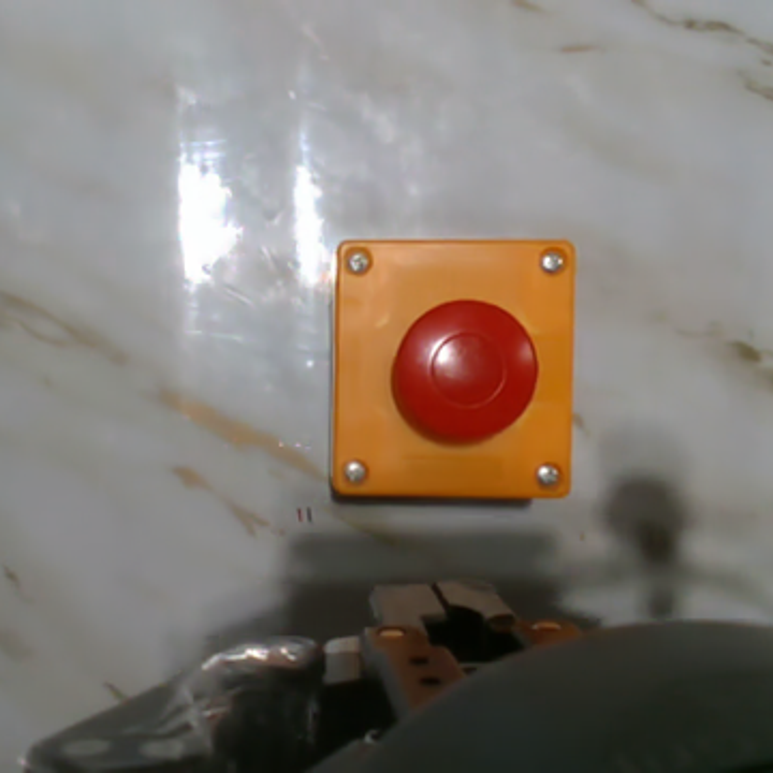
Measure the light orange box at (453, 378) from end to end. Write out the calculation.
True size ≈ 7.8 cm
Edge pixels: (452, 496), (456, 241)
Size in pixels = √((456 - 452)² + (496 - 241)²) = 255 px
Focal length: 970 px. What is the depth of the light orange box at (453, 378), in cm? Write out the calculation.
Distance = focal length × true size / size in pixels = 970 × 7.8 / 255 = 29.7 cm
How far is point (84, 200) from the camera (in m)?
0.36
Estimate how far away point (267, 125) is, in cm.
36.2
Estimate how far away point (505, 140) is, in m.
0.36
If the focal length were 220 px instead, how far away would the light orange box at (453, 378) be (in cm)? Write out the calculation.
Distance = focal length × true size / size in pixels = 220 × 7.8 / 255 = 6.7 cm
